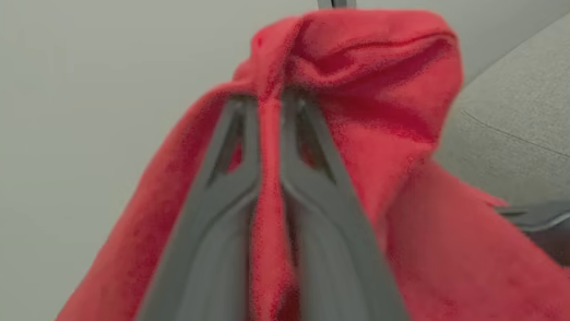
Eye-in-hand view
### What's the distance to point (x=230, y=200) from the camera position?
74 mm

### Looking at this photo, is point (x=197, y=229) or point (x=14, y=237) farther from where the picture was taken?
Point (x=14, y=237)

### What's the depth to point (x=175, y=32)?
634 mm

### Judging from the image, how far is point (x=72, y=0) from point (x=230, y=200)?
553 mm

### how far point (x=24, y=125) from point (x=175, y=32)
197 mm

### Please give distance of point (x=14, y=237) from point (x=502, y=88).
555 mm

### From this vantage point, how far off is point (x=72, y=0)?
551 mm

